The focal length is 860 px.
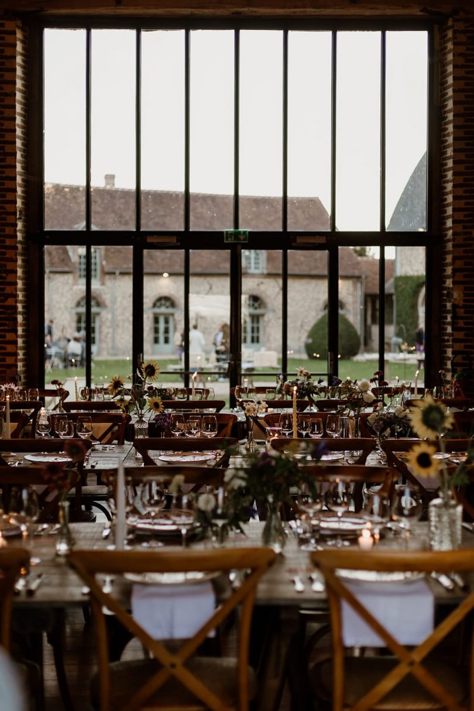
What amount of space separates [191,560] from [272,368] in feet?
28.1

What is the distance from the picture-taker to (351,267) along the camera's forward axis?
10.8 meters

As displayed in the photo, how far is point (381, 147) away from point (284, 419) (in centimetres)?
630

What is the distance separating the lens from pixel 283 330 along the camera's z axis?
10734mm

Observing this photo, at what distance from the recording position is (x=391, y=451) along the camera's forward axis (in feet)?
15.1

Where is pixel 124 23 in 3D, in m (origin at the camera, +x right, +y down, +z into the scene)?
(-1.38, -4.08, 10.60)

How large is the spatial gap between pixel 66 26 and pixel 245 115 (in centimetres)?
245

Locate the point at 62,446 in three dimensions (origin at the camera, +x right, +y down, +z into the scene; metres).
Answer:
(-0.93, 0.48, 4.61)

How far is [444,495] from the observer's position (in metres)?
3.13

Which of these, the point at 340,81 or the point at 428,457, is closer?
the point at 428,457

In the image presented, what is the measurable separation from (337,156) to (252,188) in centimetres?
114

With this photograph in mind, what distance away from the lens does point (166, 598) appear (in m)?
2.44

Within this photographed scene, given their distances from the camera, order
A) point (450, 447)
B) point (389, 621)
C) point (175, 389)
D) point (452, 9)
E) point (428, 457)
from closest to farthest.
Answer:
point (389, 621) → point (428, 457) → point (450, 447) → point (175, 389) → point (452, 9)

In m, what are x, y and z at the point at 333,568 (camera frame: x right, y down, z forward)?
(0.26, 0.57, 2.29)

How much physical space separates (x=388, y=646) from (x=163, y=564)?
2.12 feet

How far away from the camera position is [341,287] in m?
10.8

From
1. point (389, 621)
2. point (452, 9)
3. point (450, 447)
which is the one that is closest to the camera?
point (389, 621)

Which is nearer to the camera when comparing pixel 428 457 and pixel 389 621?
pixel 389 621

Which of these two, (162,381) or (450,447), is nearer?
(450,447)

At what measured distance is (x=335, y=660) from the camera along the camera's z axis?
2.41 meters

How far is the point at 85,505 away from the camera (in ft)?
22.1

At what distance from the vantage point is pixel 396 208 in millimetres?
10766

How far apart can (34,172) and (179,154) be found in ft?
5.90
